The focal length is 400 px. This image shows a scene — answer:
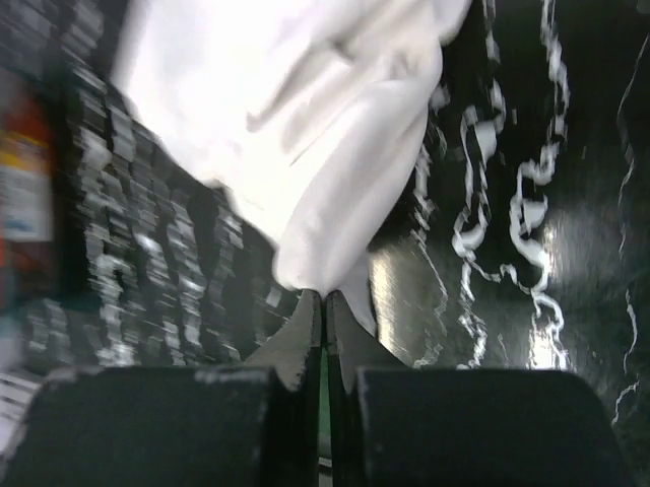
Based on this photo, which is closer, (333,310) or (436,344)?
(333,310)

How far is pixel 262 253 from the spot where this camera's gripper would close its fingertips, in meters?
0.244

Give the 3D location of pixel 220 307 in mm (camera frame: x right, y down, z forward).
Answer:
(-113, 63, 417)

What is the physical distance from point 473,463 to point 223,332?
0.414m

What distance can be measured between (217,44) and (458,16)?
0.667 feet

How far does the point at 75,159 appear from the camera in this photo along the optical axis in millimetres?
504

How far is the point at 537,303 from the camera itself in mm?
280

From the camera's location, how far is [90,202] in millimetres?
499

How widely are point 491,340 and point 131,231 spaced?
40.5cm

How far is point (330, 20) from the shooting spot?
287 millimetres

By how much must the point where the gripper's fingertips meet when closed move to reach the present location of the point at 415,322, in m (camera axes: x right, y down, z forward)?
(0.072, 0.041, 0.173)

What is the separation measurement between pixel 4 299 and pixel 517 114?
0.568 metres

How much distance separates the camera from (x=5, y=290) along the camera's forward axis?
46.2cm

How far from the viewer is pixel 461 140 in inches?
11.50

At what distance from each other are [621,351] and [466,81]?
8.37 inches

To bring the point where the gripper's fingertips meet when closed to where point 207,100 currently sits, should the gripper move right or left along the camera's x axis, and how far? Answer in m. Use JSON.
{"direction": "left", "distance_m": 0.109}

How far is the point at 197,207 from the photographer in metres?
0.416

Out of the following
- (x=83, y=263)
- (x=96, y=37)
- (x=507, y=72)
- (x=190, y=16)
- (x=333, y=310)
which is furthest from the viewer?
(x=83, y=263)

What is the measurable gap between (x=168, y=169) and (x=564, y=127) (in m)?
0.372

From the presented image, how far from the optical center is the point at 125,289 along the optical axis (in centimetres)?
48.5

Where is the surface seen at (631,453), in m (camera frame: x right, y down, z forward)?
(0.202, 0.137, 0.263)

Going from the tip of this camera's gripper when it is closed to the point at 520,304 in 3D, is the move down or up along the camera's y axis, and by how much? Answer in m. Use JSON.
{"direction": "down", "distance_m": 0.022}

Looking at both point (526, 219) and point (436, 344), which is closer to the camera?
point (526, 219)

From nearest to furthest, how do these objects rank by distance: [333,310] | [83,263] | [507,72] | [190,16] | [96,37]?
[333,310], [507,72], [190,16], [96,37], [83,263]

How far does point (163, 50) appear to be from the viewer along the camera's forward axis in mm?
388

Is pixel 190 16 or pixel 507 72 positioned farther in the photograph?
pixel 190 16

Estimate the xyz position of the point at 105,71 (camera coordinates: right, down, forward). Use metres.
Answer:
(-0.263, -0.207, 0.462)
